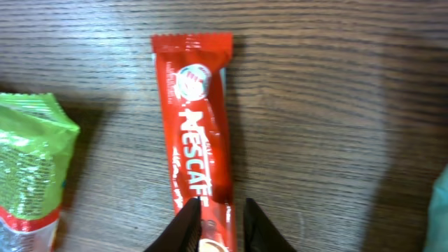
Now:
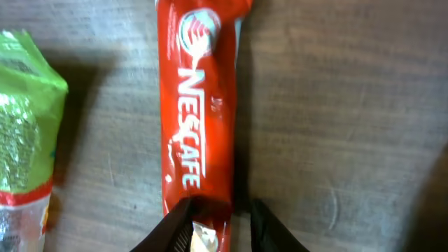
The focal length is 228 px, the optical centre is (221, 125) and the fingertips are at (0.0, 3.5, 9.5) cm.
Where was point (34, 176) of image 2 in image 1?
[47, 204]
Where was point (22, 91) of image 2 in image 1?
[39, 134]
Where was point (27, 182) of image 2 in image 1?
[41, 209]
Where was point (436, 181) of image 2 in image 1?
[378, 206]
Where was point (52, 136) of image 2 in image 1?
[63, 169]
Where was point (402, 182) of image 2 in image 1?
[352, 206]
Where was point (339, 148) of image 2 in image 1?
[303, 179]
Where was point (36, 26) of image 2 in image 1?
[49, 75]
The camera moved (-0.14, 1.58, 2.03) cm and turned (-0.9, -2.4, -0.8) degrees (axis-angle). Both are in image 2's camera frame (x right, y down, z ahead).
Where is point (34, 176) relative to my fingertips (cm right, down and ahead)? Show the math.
In image 1: (47, 204)
Lens distortion: small
Without the rotation = (47, 204) rotated by (0.9, 2.4, 0.8) degrees = (61, 195)
Shift in x = 61 - 34 = 27 px
Pixels from centre = 61 - 221 = -160 px
Depth = (focal length × move right - pixels from centre × move ahead) / shift = (228 × (-0.14) - (-160) × 2.03) / 27 = (-31.92 - (-324.8)) / 27 = 292.88 / 27 = 10.8 cm
Right of the camera ≈ -9.0 cm
Down from the camera ≈ 2.5 cm
From the fingertips = (right, down, depth) - fingertips = (-9.0, 2.5, 10.8) - (0.0, 3.5, 9.5) = (-9.0, -1.0, 1.3) cm
Between the fingers? no
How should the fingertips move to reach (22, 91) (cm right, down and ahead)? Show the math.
In image 1: (39, 134)
Lens distortion: small
Without the rotation = (39, 134) rotated by (0.9, 2.4, 0.8) degrees = (54, 128)
Shift in y = 128 - 91 = 37 px
Pixels from centre = 128 - 125 = 3 px
Depth = (focal length × move down - pixels from centre × move ahead) / shift = (228 × 1.58 - 3 × 2.03) / 37 = (360.24 - 6.09) / 37 = 354.15 / 37 = 9.6 cm
Right of the camera ≈ -8.5 cm
Down from the camera ≈ -1.4 cm
From the fingertips = (right, down, depth) - fingertips = (-8.5, -1.4, 9.6) - (0.0, 3.5, 9.5) = (-8.5, -4.9, 0.1) cm
Between the fingers? no
